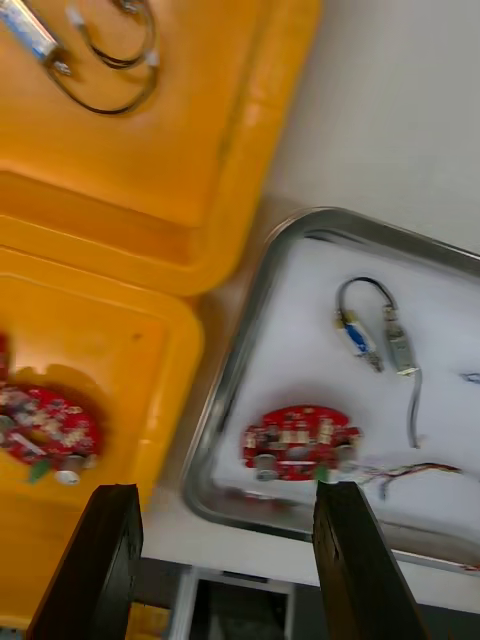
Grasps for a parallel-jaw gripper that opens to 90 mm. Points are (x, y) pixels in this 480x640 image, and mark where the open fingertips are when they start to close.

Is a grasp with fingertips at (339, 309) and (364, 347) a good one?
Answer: No

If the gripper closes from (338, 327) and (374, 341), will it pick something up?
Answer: No

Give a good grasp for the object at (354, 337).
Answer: [[341, 353], [380, 324]]

